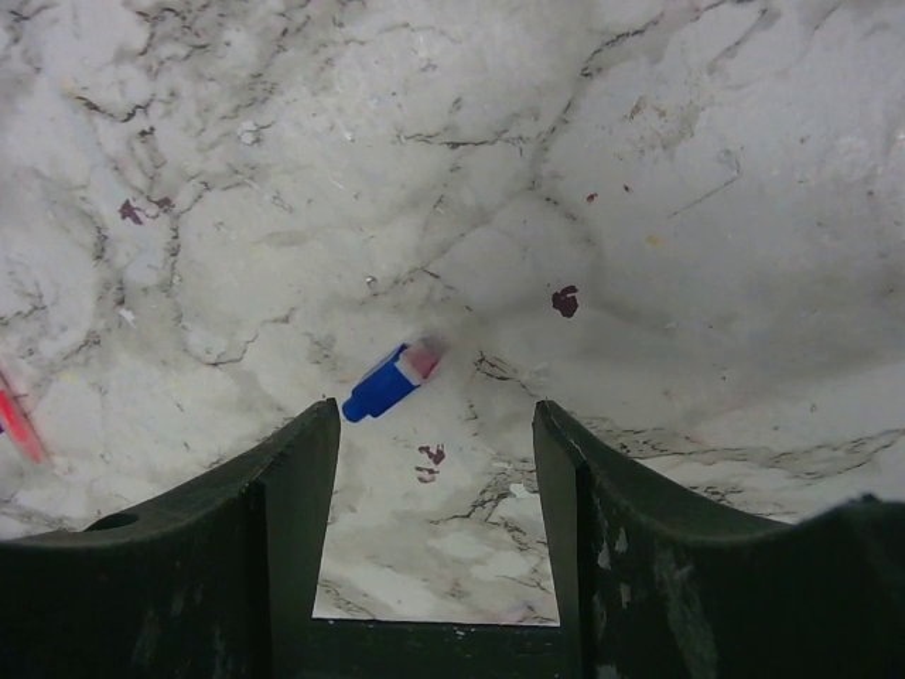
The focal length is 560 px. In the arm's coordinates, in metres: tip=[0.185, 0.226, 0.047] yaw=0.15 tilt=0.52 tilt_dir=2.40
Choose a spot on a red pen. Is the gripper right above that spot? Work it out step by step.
Red pen: at (14, 420)
Going straight down, the gripper lands at: (474, 359)
Gap right in the image ~ -0.237 m
Gap up in the image ~ -0.068 m
Image right, in the arm's axes = (cos(yaw), sin(yaw)) = (cos(0.15), sin(0.15)) = (0.989, 0.149)
Image up, in the arm's axes = (-sin(yaw), cos(yaw)) = (-0.149, 0.989)
Move = gap right * image right + gap up * image up = -0.237 * (0.989, 0.149) + (-0.068) * (-0.149, 0.989) = (-0.224, -0.103) m
New position = tip + move = (0.185, 0.226) + (-0.224, -0.103) = (-0.039, 0.123) m
Length of the move = sqrt((-0.224)**2 + (-0.103)**2) = 0.247 m
Lined up (within 0.02 m)? 0.247 >= 0.02, so no
